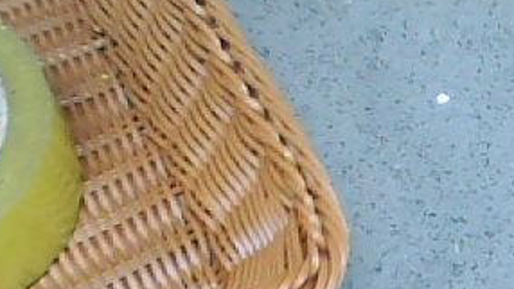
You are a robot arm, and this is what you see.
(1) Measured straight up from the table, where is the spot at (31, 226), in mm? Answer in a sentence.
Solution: Its height is 48 mm.
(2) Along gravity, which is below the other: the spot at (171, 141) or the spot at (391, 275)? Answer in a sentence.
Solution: It's the spot at (391, 275).
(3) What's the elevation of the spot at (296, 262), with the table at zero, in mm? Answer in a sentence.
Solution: Its height is 62 mm.
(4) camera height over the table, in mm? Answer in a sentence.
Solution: The camera is at 313 mm.
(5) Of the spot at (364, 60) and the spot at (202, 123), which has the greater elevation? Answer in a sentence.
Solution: It's the spot at (202, 123).
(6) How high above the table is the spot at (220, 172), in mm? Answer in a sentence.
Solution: It's 33 mm up.
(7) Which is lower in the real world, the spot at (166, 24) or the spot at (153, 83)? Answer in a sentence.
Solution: It's the spot at (153, 83).
